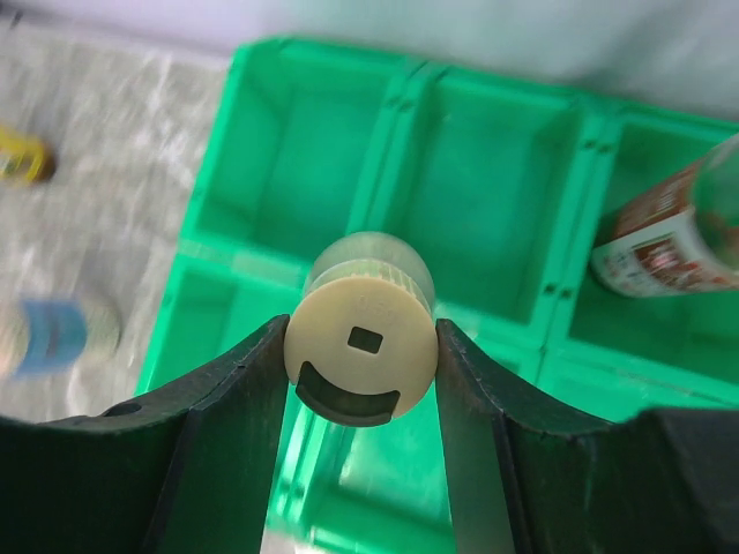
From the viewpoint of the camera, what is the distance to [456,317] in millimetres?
269

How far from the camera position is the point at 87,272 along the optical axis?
1.305 feet

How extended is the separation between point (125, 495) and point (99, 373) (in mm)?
396

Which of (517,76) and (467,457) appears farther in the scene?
(517,76)

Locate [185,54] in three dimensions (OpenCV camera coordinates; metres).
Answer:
(-0.174, -0.198, 0.404)

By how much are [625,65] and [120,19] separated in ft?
1.427

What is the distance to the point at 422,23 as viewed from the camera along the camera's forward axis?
0.307 metres

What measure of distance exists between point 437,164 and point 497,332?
0.499 feet

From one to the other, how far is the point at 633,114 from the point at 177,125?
36.1 cm

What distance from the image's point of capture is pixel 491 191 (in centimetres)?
34.8

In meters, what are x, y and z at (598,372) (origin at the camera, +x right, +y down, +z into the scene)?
(0.124, 0.055, 0.255)

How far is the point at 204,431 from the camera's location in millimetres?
76

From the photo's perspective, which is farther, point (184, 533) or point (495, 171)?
point (495, 171)

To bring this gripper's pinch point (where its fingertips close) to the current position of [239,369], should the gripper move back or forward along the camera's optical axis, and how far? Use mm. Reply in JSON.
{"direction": "back", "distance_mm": 50}

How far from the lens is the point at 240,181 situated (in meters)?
0.337

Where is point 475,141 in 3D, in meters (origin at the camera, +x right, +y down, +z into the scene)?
(0.075, -0.103, 0.351)

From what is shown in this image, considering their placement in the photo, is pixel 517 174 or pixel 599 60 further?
pixel 517 174

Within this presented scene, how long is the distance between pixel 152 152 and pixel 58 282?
14.4cm

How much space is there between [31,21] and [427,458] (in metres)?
0.548

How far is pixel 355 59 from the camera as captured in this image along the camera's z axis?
33.0 cm

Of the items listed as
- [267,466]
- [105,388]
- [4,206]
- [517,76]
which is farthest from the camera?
[4,206]

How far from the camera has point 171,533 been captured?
69 millimetres

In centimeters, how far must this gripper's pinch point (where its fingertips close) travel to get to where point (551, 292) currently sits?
15.6

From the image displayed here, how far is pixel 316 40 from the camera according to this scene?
1.124 feet

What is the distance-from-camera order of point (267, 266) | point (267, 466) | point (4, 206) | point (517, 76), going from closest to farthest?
point (267, 466)
point (267, 266)
point (517, 76)
point (4, 206)

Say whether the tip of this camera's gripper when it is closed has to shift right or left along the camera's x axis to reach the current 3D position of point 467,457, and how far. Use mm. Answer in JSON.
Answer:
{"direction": "right", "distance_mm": 23}

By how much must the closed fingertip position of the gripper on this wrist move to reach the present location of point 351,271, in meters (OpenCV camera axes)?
(-0.003, -0.019, -0.016)
